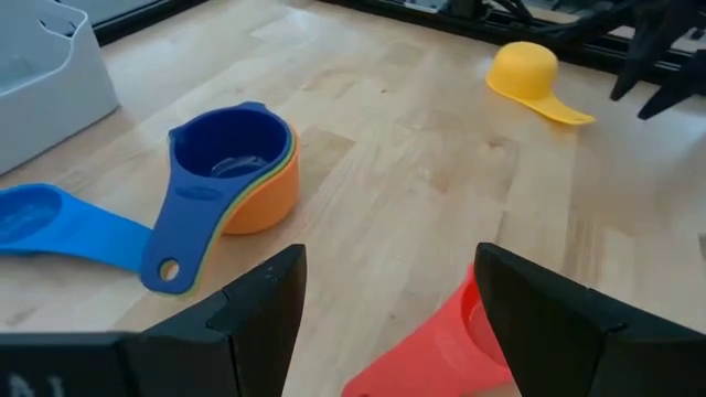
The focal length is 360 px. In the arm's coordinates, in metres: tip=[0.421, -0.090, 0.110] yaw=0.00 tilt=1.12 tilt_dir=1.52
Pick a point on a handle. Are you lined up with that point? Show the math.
Handle: at (410, 362)
Spot straight below the gripper: (356, 378)
Gap right in the image ≈ 0.026 m
Gap up in the image ≈ 0.005 m
Image right, in the arm's axes = (cos(yaw), sin(yaw)) = (cos(0.00), sin(0.00)) = (1.000, 0.000)
Image up, in the arm's axes = (-sin(yaw), cos(yaw)) = (0.000, 1.000)
Move = gap right * image right + gap up * image up = 0.026 * (1.000, 0.000) + 0.005 * (0.000, 1.000) = (0.026, 0.005) m
Goal = tip + move = (0.421, -0.090) + (0.026, 0.005) = (0.447, -0.085) m
Length of the move = sqrt(0.026^2 + 0.005^2) = 0.026 m
Lined up (within 0.02 m)? 0.026 >= 0.02, so no
